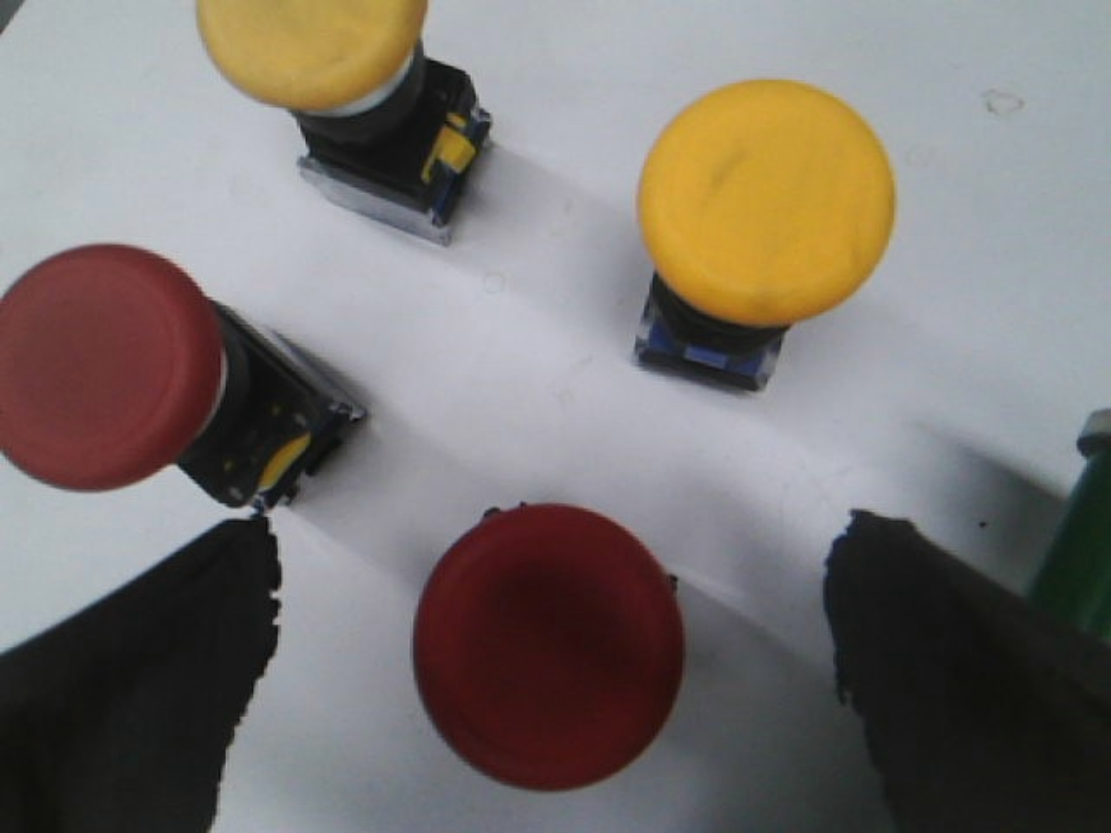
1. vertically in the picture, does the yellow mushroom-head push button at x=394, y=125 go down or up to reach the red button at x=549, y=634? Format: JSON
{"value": "down"}
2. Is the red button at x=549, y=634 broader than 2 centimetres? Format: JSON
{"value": true}
